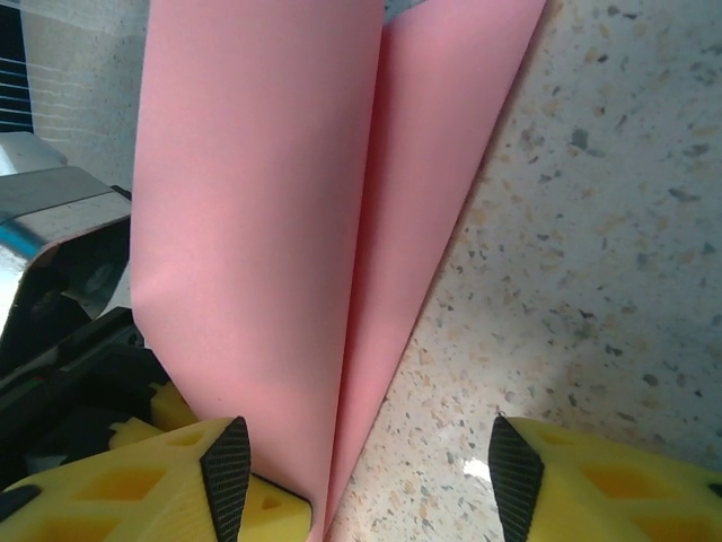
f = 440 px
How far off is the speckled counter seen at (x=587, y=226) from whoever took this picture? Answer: Approximately 8.7 cm.
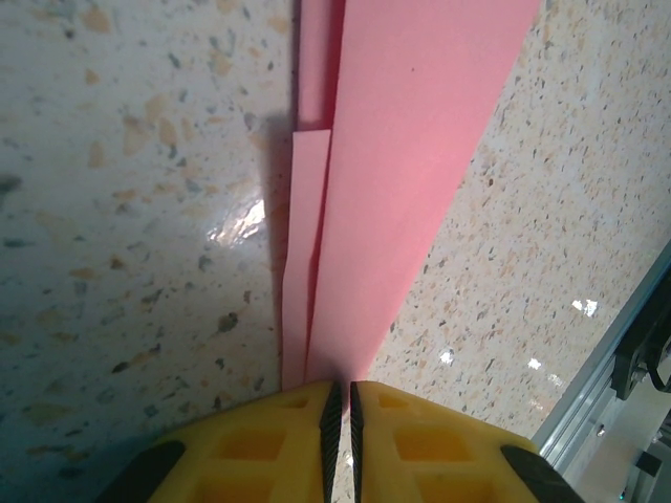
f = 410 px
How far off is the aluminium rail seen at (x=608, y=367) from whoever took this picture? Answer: Approximately 28.3 cm.
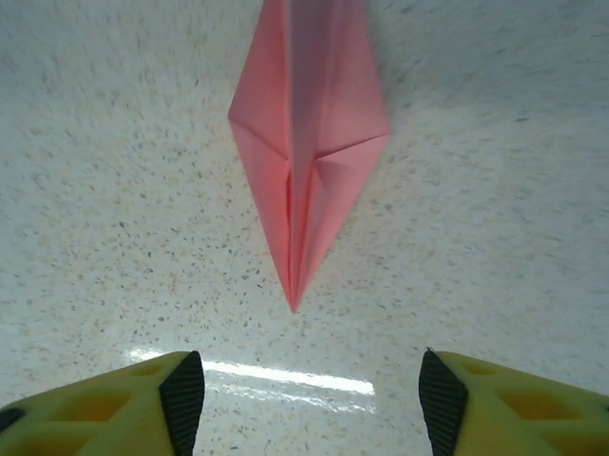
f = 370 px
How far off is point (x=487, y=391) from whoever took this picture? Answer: Approximately 6.8 cm.
